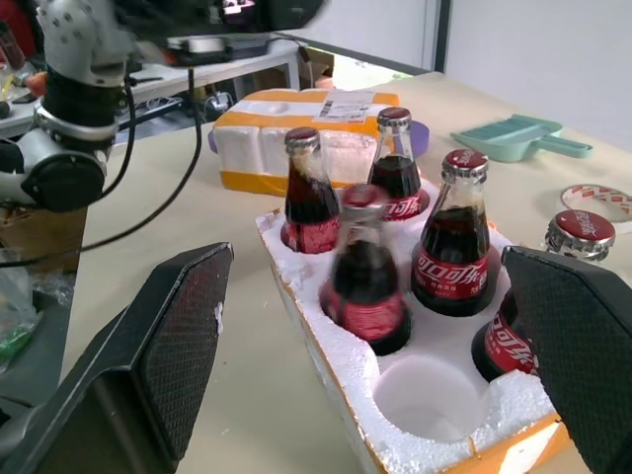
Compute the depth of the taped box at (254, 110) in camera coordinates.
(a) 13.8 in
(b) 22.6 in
b
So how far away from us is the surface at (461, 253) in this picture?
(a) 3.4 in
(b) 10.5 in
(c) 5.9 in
b
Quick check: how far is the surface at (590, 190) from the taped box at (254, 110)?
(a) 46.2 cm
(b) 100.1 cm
a
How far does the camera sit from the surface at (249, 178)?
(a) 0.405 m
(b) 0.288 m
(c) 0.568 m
c
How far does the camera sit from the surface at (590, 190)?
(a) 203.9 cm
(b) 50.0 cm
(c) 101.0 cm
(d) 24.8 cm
b
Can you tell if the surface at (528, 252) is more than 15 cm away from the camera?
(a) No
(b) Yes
a
